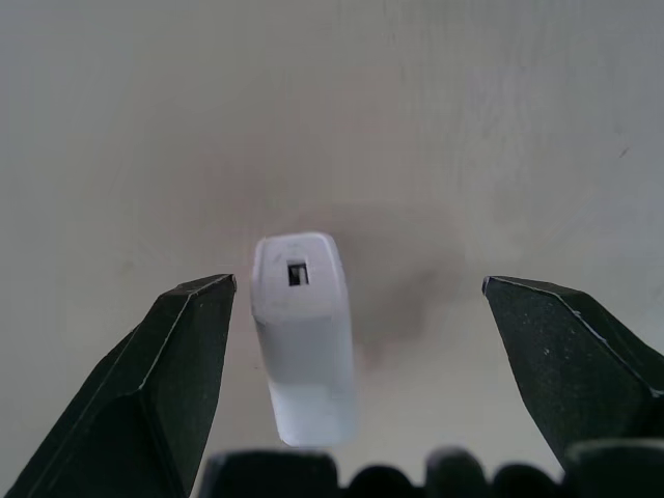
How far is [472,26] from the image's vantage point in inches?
4.01

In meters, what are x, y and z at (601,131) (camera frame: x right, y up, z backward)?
(0.081, 0.034, -0.119)

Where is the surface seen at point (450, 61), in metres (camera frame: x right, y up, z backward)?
(0.032, 0.048, -0.106)

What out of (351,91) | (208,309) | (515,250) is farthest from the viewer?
(515,250)

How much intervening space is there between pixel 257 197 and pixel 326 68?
1.54 inches

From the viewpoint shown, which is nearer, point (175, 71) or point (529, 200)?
point (175, 71)

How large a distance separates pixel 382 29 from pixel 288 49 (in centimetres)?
2.3

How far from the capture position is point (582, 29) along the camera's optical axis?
10.5 cm

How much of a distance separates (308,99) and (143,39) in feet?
0.134

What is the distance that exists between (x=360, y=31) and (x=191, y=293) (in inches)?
2.89

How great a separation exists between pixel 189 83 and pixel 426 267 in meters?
0.088

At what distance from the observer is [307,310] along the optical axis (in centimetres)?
9.0

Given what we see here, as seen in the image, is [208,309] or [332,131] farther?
[332,131]

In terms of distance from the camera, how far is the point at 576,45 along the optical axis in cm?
10.7

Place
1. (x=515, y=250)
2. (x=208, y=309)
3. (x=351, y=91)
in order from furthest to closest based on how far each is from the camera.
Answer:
(x=515, y=250), (x=351, y=91), (x=208, y=309)

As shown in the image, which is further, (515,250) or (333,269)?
(515,250)

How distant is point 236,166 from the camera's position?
0.113 metres

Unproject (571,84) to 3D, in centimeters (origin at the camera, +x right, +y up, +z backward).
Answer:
(6.7, 4.5, -11.2)

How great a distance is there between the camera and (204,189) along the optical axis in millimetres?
115

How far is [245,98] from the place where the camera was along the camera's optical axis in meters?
0.104

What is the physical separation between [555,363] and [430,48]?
3.10 inches

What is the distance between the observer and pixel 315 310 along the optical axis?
9.0 cm

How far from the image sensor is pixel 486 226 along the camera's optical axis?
0.130 m
